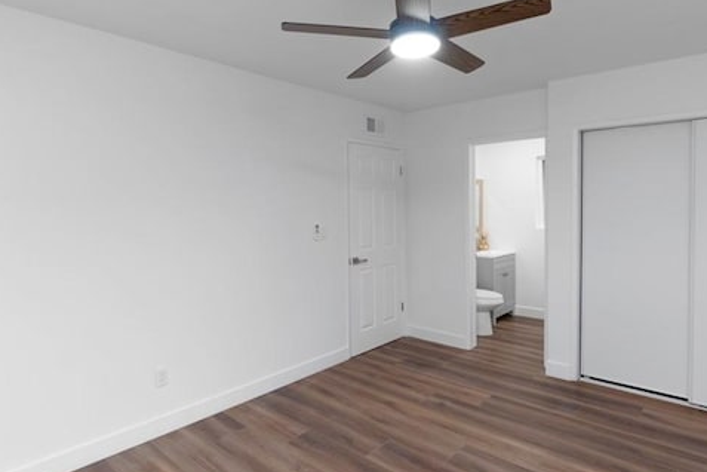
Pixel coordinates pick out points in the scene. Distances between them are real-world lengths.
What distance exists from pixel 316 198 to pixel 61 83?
1894 millimetres

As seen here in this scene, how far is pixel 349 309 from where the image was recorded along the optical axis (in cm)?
414

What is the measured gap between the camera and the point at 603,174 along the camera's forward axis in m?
3.24

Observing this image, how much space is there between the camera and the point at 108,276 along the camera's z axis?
2.70 m

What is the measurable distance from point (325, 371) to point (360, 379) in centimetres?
36

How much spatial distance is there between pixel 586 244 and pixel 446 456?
2.00 m

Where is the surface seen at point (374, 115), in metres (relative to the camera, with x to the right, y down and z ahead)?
(0.22, -1.21, 4.27)

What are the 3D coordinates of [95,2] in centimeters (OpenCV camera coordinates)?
(-127, -117, 224)

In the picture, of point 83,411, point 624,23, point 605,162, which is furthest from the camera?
point 605,162

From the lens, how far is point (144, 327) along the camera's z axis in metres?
2.86

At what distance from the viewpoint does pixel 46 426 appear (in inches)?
99.5

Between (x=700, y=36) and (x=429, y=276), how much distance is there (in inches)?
119

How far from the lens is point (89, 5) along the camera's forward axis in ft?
7.47

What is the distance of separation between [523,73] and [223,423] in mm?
3311

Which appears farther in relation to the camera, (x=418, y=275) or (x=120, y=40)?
(x=418, y=275)

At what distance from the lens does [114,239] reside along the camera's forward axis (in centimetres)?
272

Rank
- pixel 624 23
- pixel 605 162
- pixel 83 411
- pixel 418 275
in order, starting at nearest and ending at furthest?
pixel 624 23 → pixel 83 411 → pixel 605 162 → pixel 418 275

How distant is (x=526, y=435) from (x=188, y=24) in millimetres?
3147

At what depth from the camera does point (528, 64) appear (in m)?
2.97

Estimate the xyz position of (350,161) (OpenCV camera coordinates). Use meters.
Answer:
(-0.01, -0.71, 4.10)

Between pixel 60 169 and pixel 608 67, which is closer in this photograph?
pixel 60 169

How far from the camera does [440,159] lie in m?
4.38

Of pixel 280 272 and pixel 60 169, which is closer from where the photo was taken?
pixel 60 169
